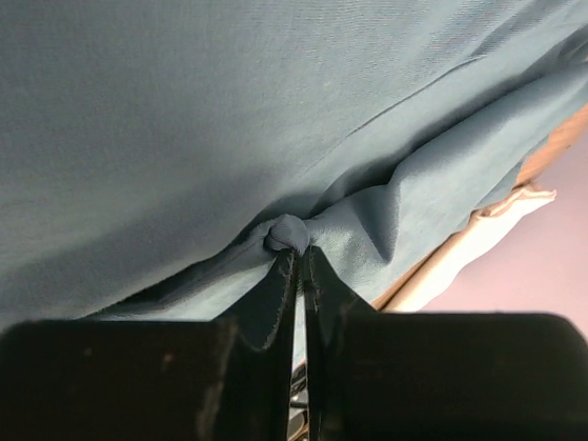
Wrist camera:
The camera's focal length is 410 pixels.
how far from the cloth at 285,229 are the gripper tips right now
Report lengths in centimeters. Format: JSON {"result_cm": 1.2}
